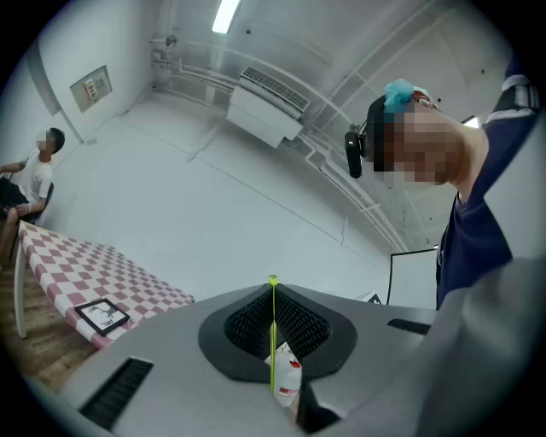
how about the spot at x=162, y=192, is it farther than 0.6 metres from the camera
yes
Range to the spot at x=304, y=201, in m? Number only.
1.89
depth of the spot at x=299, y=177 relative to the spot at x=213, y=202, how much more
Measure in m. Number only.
0.64
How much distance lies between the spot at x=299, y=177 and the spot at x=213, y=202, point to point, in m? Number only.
1.35
